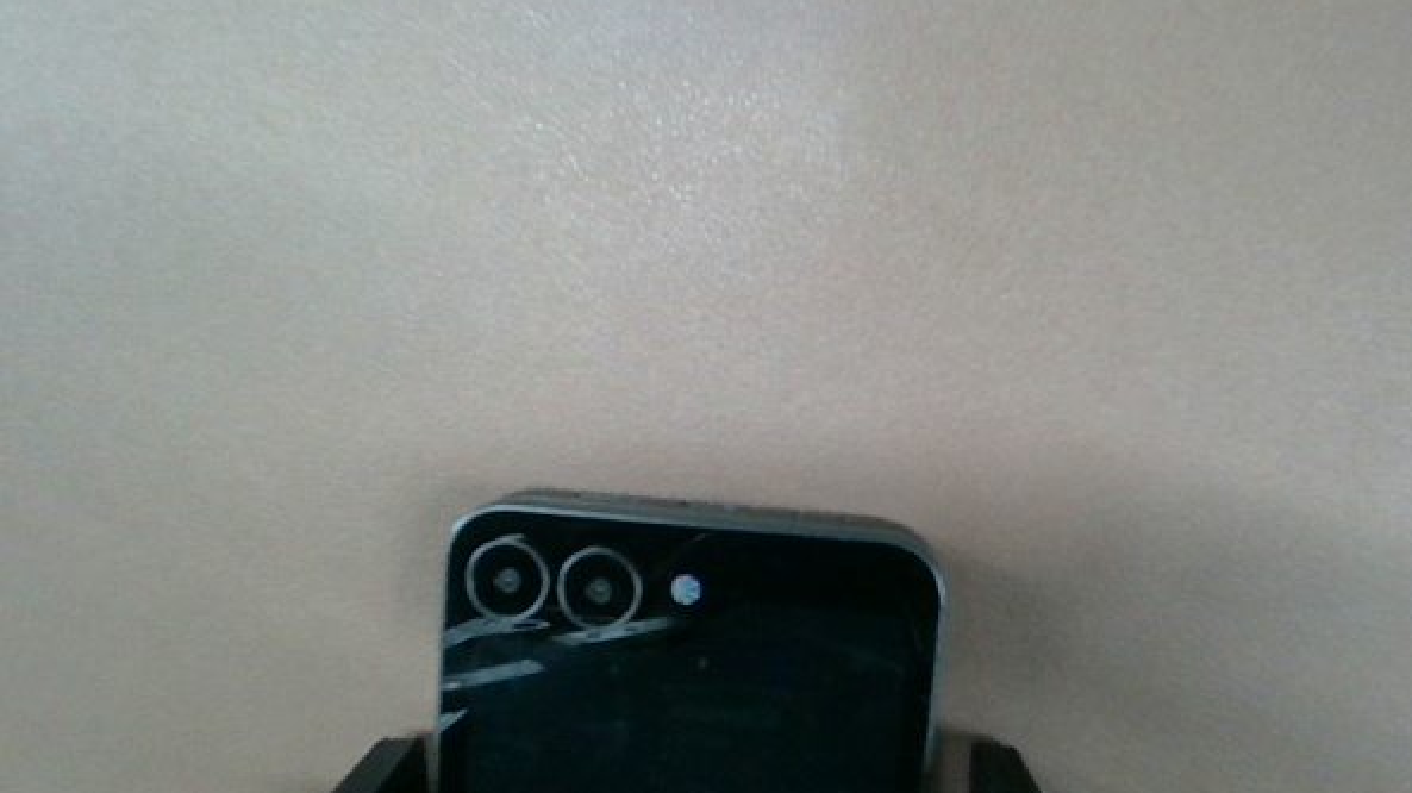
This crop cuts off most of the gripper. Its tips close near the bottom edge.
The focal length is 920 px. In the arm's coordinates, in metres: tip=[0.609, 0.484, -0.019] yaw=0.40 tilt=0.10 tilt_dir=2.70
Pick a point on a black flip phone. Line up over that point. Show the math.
Black flip phone: at (686, 763)
Spot straight below the gripper: (706, 768)
Error right in the picture ~ 0.000 m
Error up in the picture ~ 0.014 m
Picture right, in the arm's axes = (cos(yaw), sin(yaw)) = (cos(0.40), sin(0.40)) = (0.921, 0.389)
Picture up, in the arm's axes = (-sin(yaw), cos(yaw)) = (-0.389, 0.921)
Move = error right * picture right + error up * picture up = 0.000 * (0.921, 0.389) + 0.014 * (-0.389, 0.921) = (-0.005, 0.013) m
Goal = tip + move = (0.609, 0.484) + (-0.005, 0.013) = (0.604, 0.497) m
Distance to move = sqrt((-0.005)**2 + 0.013**2) = 0.014 m
Lined up before moving (within 0.02 m)? 0.014 < 0.02, so yes
